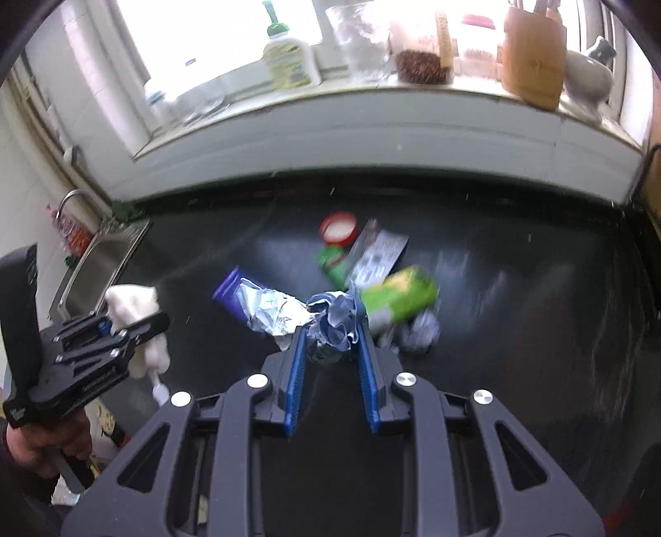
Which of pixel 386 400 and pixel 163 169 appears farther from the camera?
pixel 163 169

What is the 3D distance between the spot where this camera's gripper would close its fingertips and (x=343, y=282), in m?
0.17

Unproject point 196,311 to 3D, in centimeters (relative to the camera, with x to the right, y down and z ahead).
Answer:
(-21.2, 6.3, 35.5)

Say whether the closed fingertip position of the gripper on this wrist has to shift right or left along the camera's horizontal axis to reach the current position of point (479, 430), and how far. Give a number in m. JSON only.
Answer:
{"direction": "right", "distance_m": 0.040}

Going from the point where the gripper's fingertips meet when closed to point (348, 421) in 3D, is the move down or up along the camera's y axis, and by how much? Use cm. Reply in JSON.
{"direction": "down", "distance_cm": 12.0}

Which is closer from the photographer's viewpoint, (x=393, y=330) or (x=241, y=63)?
(x=393, y=330)

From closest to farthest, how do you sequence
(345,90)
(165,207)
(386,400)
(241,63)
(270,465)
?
(386,400), (270,465), (345,90), (241,63), (165,207)

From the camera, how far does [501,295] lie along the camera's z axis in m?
0.26

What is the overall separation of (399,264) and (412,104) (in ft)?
0.73

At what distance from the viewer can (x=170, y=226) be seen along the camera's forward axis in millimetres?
519

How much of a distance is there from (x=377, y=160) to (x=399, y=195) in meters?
0.07

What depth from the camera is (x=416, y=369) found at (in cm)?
24.6

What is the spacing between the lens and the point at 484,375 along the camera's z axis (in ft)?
0.72

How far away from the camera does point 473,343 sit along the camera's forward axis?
0.799ft

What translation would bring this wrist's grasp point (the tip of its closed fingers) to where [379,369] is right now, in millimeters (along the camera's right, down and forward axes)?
(15, -2, -45)

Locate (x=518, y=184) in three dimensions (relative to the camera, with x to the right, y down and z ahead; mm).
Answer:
(297, -139, 306)

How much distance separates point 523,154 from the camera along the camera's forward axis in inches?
10.78

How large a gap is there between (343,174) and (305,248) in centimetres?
14.2

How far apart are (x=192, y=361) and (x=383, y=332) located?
0.874ft

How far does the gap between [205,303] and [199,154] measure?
31.4 cm

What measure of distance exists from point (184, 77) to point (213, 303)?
0.49m

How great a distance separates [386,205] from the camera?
0.39 m

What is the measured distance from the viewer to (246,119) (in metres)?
0.35

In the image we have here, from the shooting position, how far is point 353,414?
9.24 inches

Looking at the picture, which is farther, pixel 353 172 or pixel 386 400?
pixel 353 172

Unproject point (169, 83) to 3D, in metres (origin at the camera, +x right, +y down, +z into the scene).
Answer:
(-0.348, -0.401, 0.342)

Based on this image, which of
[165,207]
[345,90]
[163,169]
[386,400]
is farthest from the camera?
[165,207]
